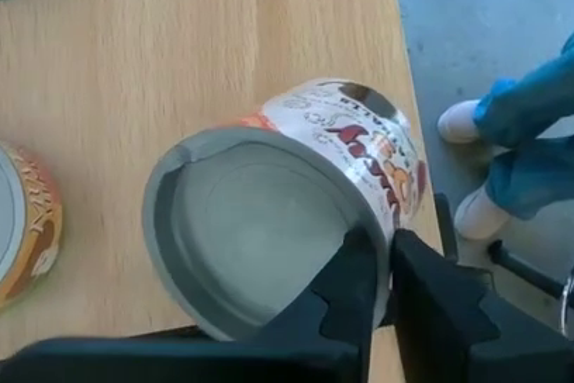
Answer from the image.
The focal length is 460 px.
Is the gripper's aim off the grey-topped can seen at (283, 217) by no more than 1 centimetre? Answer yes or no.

No.

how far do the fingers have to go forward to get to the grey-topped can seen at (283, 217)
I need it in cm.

1.3

